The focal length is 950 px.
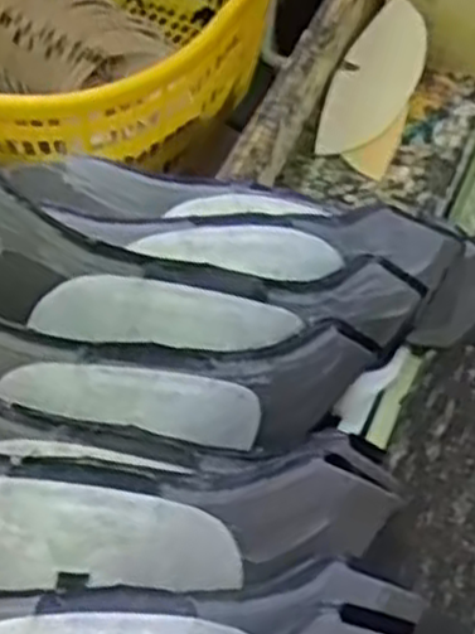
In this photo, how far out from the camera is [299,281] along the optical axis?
0.494m

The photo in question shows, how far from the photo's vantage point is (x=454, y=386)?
0.567 metres

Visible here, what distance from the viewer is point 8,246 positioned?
447 mm

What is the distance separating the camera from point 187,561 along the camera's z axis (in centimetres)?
40.0

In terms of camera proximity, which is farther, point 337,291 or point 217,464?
point 337,291

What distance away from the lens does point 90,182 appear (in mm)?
523

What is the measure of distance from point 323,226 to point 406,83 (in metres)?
0.166

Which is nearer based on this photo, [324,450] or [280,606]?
[280,606]

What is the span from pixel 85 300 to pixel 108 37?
790 millimetres

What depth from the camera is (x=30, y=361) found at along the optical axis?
0.429 m

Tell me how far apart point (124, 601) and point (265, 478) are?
91 millimetres

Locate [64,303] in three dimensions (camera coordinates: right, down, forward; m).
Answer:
(-0.081, -0.006, 0.445)

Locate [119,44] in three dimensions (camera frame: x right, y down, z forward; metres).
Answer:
(-0.144, -0.329, 1.160)

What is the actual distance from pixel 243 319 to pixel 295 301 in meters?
0.034

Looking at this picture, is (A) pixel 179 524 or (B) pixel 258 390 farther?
(B) pixel 258 390

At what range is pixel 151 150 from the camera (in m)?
1.108

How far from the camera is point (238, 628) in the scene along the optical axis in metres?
0.386

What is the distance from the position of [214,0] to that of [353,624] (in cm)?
114.3

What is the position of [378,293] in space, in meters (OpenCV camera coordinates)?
(0.080, -0.013, 0.539)

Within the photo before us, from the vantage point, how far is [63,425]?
16.32 inches

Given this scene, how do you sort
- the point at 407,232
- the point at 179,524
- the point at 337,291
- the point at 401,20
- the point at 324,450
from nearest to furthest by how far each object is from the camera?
1. the point at 179,524
2. the point at 324,450
3. the point at 337,291
4. the point at 407,232
5. the point at 401,20

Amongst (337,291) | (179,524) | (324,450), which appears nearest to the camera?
(179,524)

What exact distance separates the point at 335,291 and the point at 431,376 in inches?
4.03
